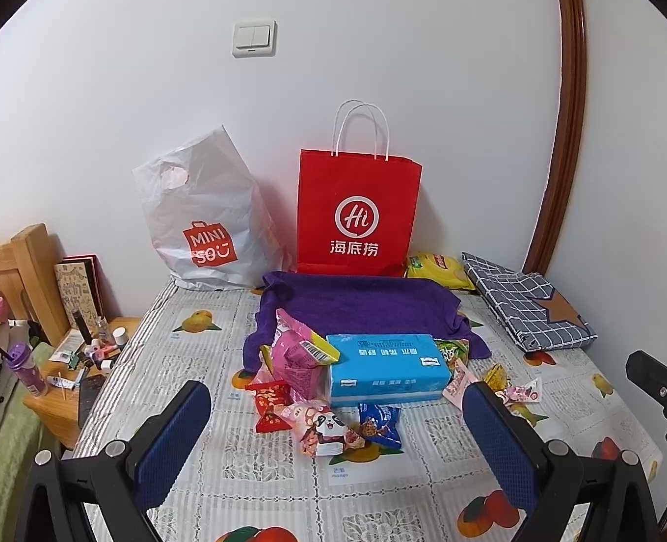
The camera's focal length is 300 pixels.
Prompt: Point to a white plastic bag.
Response: <205, 222>

Prompt: Give a pixel on a blue tissue pack, and its distance along the optical axis in mm.
Response: <387, 366>, 351 mm

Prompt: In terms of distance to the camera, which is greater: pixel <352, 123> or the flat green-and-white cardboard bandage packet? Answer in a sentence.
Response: I can't tell, because I don't see any flat green-and-white cardboard bandage packet.

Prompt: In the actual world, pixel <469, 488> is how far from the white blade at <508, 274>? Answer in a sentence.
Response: I can't spot any white blade.

Prompt: What's the distance to pixel <232, 245> from the camera position? Tell me briefly.
Response: Maybe 538 mm.

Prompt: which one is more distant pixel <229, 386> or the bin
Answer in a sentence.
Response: I don't see the bin anywhere in the frame.

Prompt: Where in the image can you see the red paper bag?
Response: <358, 212>

